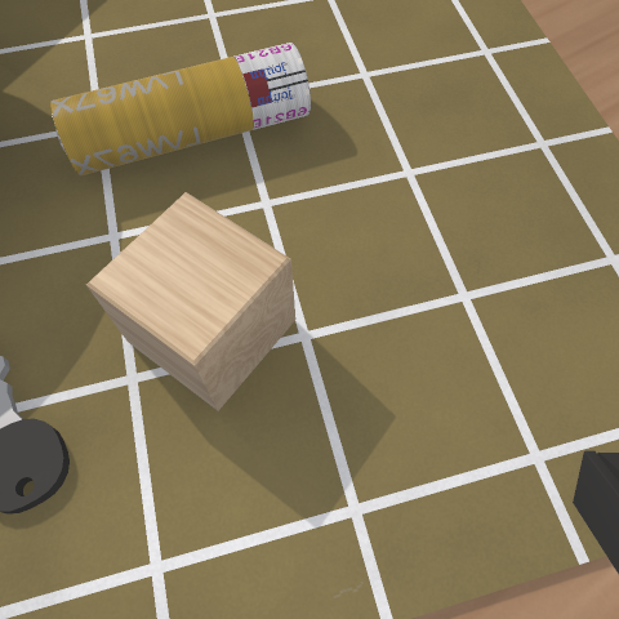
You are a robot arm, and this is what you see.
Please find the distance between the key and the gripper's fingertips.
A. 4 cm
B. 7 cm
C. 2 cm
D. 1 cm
B.

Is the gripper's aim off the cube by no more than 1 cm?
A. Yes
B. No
B.

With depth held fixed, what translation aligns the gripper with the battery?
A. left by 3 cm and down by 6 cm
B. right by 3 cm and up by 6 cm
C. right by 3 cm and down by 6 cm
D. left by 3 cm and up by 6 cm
D.

